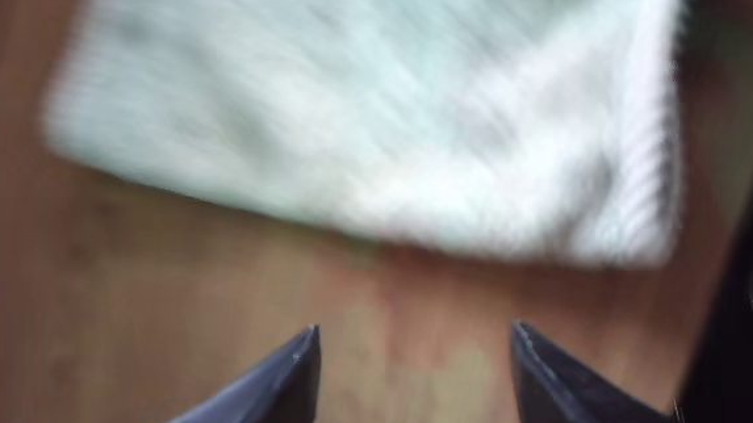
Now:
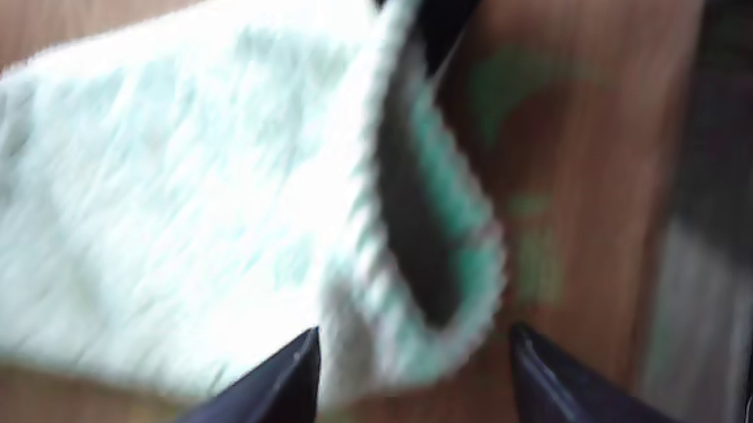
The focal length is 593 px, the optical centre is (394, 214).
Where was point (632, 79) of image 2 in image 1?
out of view
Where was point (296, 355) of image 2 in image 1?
on the gripper
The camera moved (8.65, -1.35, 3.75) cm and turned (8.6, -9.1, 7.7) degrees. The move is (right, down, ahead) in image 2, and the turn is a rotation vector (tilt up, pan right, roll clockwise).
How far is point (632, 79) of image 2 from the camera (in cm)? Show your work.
Match in image 1: out of view, so can't triangulate
Depth ≈ 13.6 cm
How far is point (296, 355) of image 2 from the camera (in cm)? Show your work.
Match in image 1: it moves with the camera, so can't triangulate
Depth ≈ 11.5 cm
